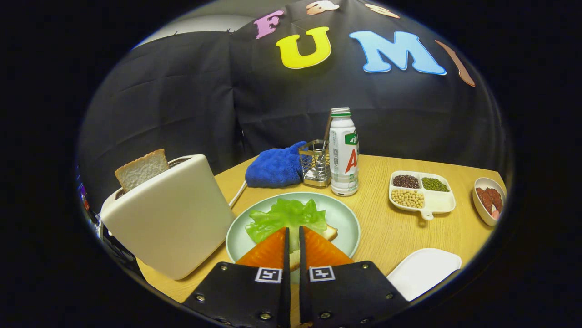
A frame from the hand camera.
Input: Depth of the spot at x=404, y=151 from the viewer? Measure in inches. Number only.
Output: 16.5
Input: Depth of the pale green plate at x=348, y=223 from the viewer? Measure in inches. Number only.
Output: 7.7
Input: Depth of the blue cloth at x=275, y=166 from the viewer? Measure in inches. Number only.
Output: 14.6
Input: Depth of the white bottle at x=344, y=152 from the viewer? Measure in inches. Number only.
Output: 9.7
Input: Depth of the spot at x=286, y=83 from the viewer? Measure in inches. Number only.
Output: 22.6
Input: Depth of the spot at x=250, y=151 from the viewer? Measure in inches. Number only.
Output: 36.1
